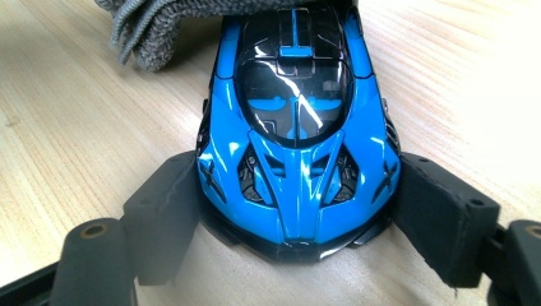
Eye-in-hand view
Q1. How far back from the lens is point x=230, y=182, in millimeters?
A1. 87 mm

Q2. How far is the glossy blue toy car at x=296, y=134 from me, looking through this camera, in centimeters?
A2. 9.4 cm

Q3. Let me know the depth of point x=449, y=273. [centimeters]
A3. 6.6 cm

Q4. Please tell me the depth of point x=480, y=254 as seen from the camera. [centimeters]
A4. 6.2 cm

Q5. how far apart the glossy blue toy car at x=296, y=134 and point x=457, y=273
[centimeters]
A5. 5.7 cm

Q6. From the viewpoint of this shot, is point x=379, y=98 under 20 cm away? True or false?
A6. true

